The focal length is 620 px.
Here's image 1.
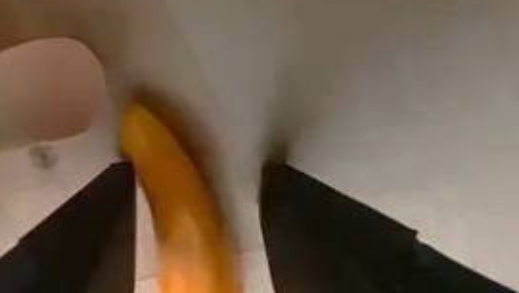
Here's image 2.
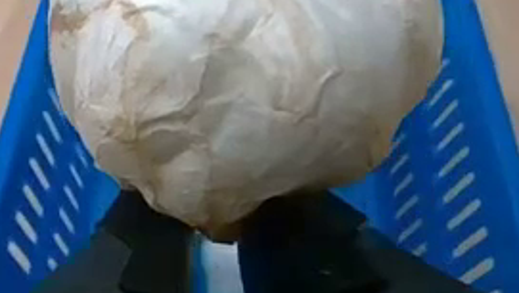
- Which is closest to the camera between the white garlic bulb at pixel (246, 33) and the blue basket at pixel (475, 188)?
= white garlic bulb
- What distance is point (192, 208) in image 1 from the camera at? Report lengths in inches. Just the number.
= 4.0
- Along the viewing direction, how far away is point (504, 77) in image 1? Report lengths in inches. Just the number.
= 3.8
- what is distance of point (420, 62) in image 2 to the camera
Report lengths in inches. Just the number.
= 2.7
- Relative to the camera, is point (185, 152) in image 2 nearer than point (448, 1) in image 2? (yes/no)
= yes
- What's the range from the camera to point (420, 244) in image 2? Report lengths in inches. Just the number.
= 6.7
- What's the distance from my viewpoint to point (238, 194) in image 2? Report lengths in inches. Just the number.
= 2.5
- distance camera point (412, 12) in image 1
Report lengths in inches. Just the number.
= 3.5
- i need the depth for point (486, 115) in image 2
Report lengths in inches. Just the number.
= 6.0
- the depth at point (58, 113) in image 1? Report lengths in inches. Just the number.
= 3.5
